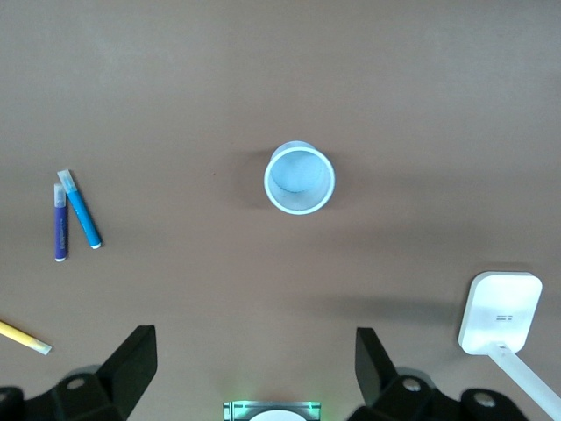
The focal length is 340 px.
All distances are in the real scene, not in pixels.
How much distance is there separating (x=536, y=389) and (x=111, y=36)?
805mm

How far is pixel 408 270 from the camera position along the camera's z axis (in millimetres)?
582

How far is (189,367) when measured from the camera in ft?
2.097

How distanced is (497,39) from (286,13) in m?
0.297

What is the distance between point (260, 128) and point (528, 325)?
1.917 feet

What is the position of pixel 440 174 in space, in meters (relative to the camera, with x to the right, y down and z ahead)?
(0.247, -0.059, 0.529)

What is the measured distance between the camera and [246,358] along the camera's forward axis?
0.634m

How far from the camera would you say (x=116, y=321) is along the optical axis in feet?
1.980

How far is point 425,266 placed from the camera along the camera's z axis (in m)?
0.580

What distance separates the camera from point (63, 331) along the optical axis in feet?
1.996

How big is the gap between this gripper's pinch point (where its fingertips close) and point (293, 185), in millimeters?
378

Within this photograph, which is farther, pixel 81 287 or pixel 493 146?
pixel 81 287

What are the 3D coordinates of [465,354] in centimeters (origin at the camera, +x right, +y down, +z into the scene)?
(34.8, 27.3, 64.2)

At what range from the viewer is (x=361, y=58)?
474 millimetres

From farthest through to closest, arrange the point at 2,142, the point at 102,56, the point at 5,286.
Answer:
the point at 5,286, the point at 2,142, the point at 102,56

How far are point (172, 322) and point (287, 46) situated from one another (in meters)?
0.493

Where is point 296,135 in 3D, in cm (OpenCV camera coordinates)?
(2.1, -11.4, 50.7)

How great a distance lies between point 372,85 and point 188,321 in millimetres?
497

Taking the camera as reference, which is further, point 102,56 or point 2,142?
point 2,142

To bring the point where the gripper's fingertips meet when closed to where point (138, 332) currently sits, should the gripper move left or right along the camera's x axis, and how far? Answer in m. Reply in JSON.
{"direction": "left", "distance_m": 0.049}

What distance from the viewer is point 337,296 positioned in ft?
1.956

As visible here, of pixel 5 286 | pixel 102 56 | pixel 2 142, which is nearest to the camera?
pixel 102 56

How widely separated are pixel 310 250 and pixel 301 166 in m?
0.144

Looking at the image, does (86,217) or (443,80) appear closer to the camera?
(443,80)

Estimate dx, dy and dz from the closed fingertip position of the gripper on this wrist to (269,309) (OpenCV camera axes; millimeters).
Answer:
(-13, 113, 437)

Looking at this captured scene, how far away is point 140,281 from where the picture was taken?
57.9cm

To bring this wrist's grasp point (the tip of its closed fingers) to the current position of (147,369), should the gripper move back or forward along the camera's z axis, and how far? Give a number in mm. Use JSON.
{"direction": "back", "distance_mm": 23}
